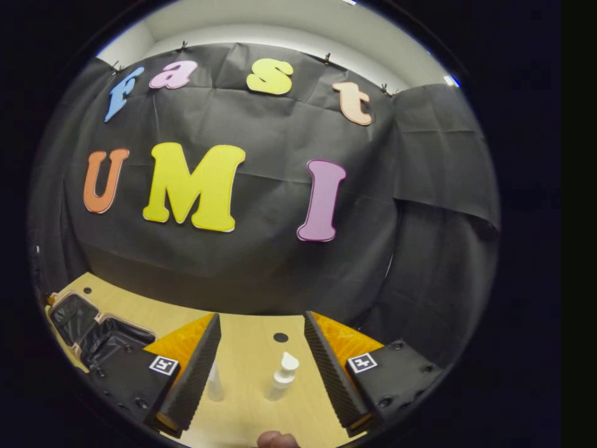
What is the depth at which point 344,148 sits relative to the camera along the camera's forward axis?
76.2 centimetres

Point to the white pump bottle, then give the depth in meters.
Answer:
[282, 375], 0.291 meters

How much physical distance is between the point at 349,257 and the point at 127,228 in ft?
3.00

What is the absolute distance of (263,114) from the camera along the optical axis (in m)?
0.66

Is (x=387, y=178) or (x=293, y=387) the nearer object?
(x=293, y=387)

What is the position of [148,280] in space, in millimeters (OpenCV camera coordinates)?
(-575, 244, 610)

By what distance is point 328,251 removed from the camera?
0.80 metres

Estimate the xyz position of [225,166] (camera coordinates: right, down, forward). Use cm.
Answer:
(-23.9, -22.9, 64.3)

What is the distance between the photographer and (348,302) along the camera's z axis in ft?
2.88

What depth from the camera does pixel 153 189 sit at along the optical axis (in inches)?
22.90

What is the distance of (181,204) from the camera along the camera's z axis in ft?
2.03

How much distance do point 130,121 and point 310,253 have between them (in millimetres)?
967

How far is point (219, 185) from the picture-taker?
64.6cm

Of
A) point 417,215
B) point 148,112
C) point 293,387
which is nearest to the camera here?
point 293,387

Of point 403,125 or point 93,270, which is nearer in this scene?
point 93,270

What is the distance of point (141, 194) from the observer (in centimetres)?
58.6

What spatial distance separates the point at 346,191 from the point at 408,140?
0.50 m

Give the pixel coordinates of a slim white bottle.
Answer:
[214,384]

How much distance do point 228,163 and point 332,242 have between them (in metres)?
0.51
